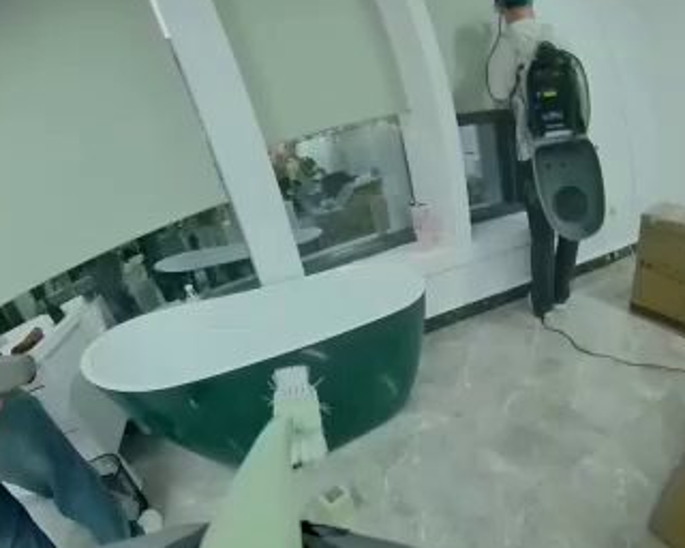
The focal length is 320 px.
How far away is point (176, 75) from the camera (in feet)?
4.083

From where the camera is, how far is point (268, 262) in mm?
1439

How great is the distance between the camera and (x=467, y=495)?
0.882 metres

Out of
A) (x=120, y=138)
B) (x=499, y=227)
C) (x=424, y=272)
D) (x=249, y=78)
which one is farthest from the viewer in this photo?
(x=499, y=227)

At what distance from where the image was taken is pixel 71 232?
47.07 inches

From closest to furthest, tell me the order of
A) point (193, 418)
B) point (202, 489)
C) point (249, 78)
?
point (193, 418) < point (202, 489) < point (249, 78)

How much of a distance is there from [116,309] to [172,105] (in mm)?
1036

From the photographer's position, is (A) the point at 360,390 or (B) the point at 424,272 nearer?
(A) the point at 360,390

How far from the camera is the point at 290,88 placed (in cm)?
143.5

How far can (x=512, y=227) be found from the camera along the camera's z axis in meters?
1.926

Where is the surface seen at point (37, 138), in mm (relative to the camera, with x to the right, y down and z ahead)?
(-1274, -717, 1050)

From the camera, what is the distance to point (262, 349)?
1.384 metres

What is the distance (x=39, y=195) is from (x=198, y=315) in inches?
37.86

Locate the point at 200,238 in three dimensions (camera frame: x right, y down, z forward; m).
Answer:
(-0.778, -0.226, 1.724)

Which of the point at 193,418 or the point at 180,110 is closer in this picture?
the point at 193,418

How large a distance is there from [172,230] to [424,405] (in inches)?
59.87

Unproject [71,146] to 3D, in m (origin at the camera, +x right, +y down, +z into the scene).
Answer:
(-1.126, -0.649, 1.125)

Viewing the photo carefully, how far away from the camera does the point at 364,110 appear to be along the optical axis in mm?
1570

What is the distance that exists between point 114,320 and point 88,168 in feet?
2.566

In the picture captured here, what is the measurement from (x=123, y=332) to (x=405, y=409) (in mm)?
1217

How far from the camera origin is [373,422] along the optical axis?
117.7cm

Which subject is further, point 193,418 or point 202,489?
point 202,489

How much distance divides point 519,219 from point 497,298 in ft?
1.734
